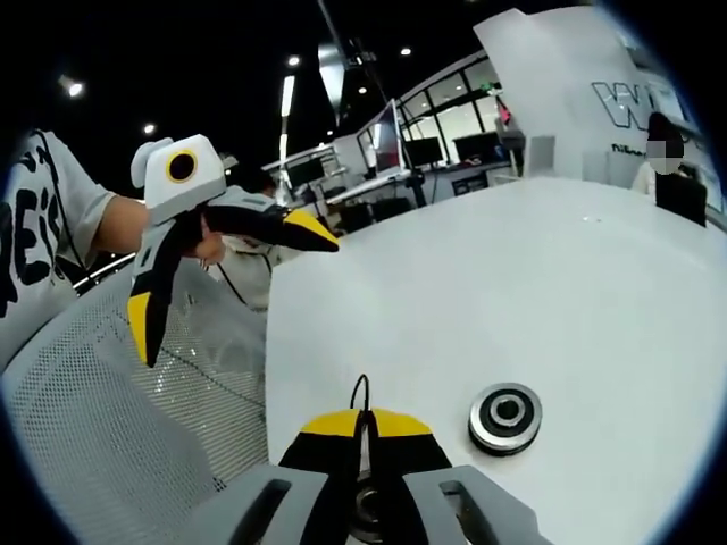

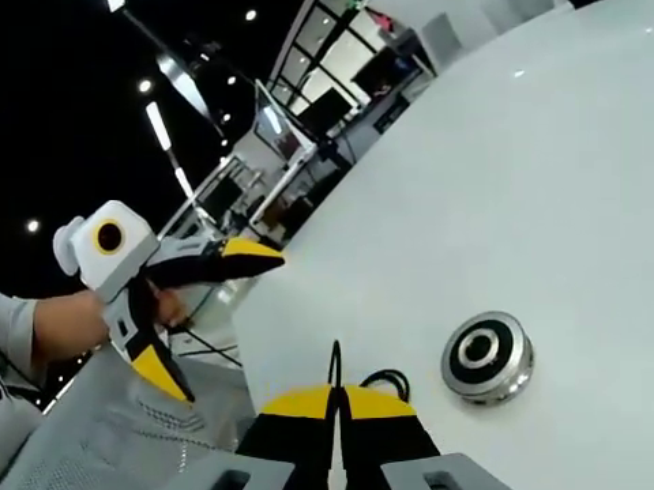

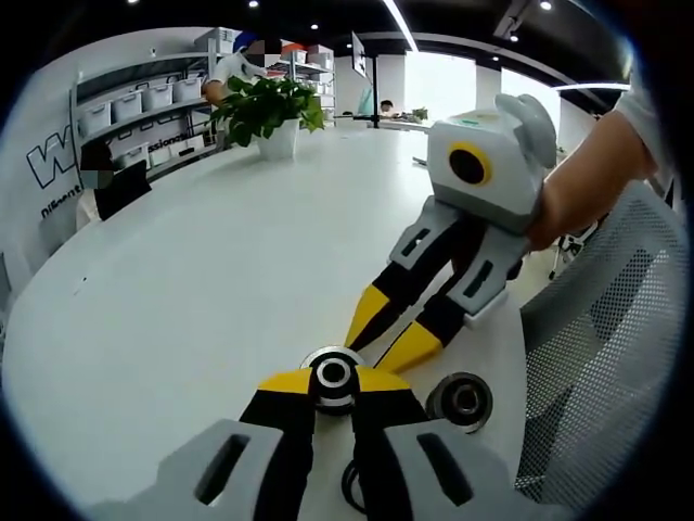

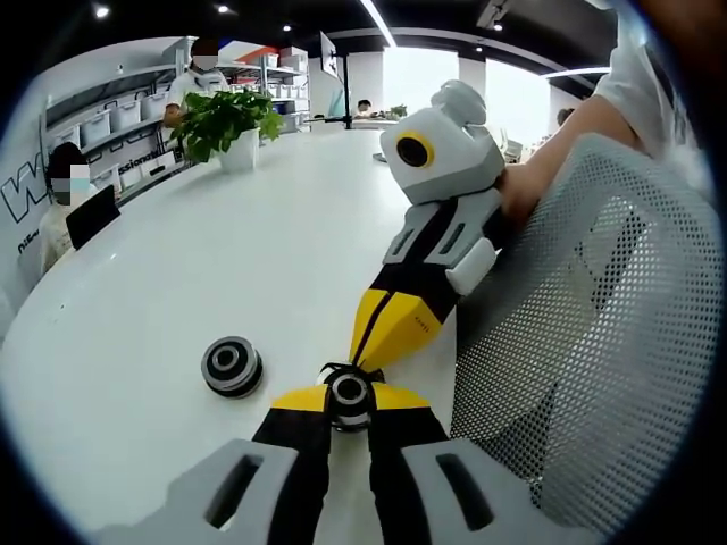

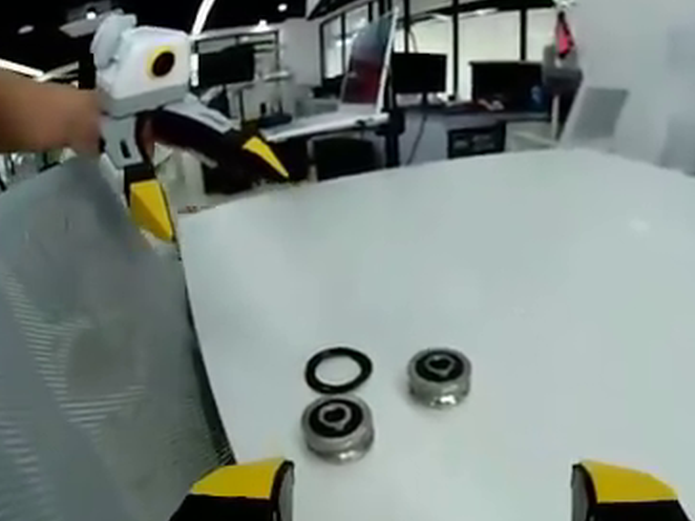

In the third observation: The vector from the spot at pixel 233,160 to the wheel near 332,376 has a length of 879 millimetres.
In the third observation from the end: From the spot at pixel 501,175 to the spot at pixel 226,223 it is 350 millimetres.
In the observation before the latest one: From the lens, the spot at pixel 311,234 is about 296 millimetres away.
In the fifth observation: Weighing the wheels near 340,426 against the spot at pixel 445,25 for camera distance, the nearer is the wheels near 340,426.
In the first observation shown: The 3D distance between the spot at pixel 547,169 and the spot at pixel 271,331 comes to 1904 millimetres.
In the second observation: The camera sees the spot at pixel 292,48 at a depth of 3523 millimetres.
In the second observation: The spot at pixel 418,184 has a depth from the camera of 345 millimetres.
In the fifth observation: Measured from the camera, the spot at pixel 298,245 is 513 millimetres away.
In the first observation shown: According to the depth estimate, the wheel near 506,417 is 97 millimetres from the camera.
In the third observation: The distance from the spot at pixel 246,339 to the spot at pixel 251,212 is 243 millimetres.
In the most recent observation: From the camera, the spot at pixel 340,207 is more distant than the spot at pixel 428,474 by 444 millimetres.
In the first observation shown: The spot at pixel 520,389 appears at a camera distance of 107 millimetres.
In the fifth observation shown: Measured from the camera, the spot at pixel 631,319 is 295 millimetres away.
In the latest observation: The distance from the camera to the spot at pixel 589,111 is 1479 millimetres.
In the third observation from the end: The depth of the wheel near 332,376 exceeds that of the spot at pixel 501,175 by 30 millimetres.
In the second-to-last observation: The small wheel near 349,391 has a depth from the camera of 124 millimetres.
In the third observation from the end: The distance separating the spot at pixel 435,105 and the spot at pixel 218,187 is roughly 5012 millimetres.
